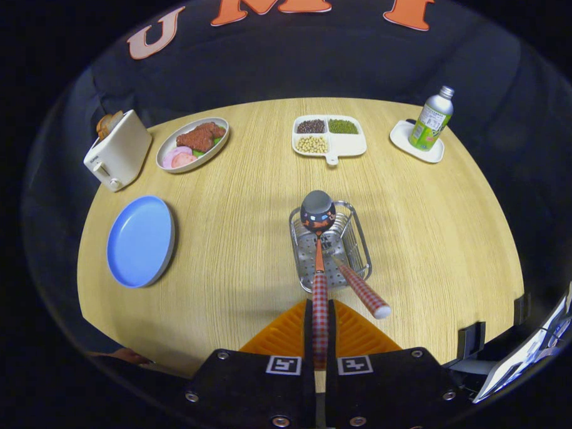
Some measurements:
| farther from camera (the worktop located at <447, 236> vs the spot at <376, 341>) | the worktop located at <447, 236> |
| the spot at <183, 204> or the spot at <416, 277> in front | the spot at <416, 277> |
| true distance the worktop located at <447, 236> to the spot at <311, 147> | 31.9 centimeters |
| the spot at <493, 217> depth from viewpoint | 26.2 centimeters |
